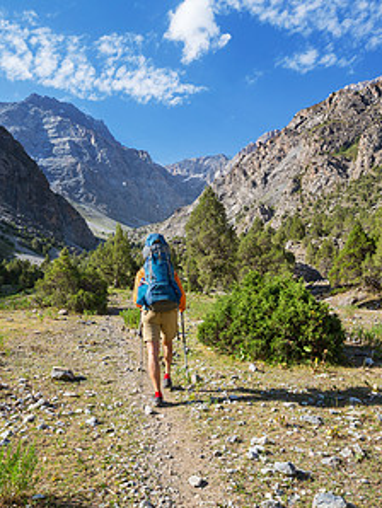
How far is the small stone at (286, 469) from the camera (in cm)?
393.2
